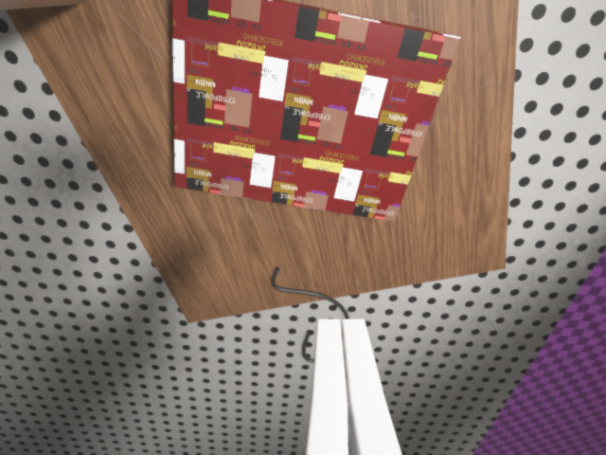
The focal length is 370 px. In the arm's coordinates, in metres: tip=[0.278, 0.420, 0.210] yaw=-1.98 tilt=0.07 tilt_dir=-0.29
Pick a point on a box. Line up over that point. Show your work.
Box: at (302, 103)
Going straight down, the gripper lands at: (321, 114)
Gap right in the picture ≈ -0.014 m
Gap up in the picture ≈ 0.008 m
Picture right, in the arm's axes = (cos(yaw), sin(yaw)) = (cos(-1.98), sin(-1.98)) = (-0.398, -0.917)
Picture up, in the arm's axes = (-sin(yaw), cos(yaw)) = (0.917, -0.398)
Move = gap right · picture right + gap up · picture up = -0.014 · (-0.398, -0.917) + 0.008 · (0.917, -0.398) = (0.013, 0.010) m
New position = tip + move = (0.278, 0.420) + (0.013, 0.010) = (0.291, 0.430) m
Length of the move = √(0.013² + 0.010²) = 0.016 m
Lined up already (within 0.02 m)? 0.016 < 0.02, so yes
